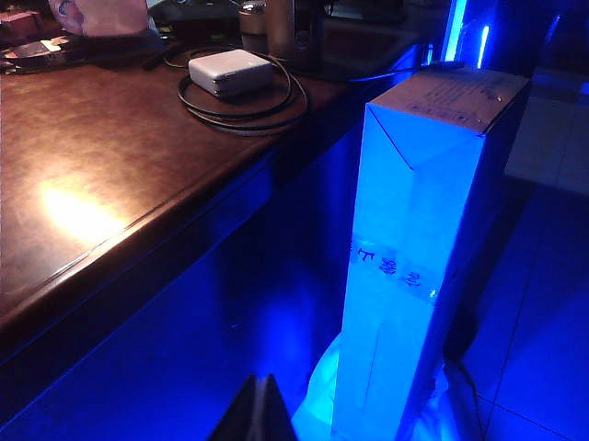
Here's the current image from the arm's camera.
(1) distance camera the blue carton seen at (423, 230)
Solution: about 428 millimeters
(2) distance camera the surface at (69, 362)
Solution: about 277 millimeters
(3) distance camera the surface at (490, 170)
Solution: about 419 millimeters
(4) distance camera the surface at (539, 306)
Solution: about 1244 millimeters
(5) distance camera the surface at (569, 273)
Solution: about 1354 millimeters
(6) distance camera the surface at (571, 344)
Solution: about 1134 millimeters
